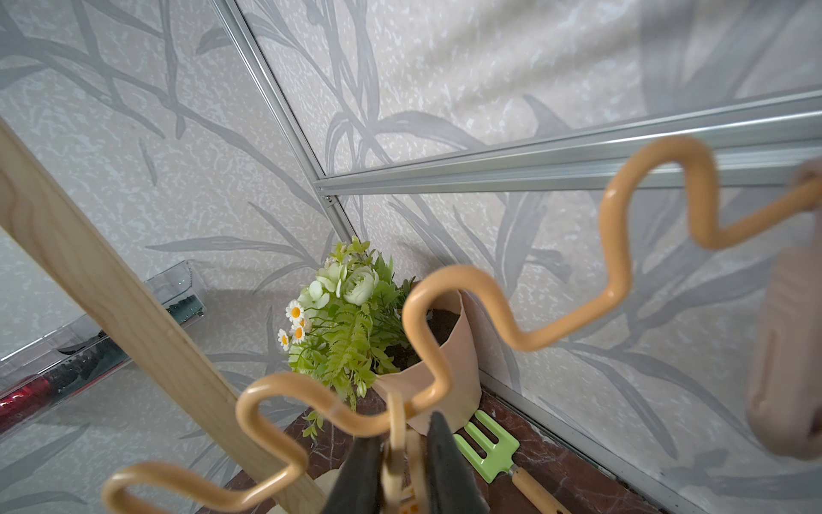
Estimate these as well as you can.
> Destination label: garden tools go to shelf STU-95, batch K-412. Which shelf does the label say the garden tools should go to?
The label says they should go to shelf STU-95.
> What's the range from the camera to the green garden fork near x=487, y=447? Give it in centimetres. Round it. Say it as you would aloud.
forty-four centimetres
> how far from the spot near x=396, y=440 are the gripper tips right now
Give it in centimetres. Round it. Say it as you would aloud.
two centimetres
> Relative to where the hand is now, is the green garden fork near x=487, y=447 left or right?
right
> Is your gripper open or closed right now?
Your gripper looks closed, with its fingers together around part of the wavy rod.
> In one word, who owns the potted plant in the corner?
Unknown
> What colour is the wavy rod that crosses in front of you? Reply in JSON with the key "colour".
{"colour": "orange"}
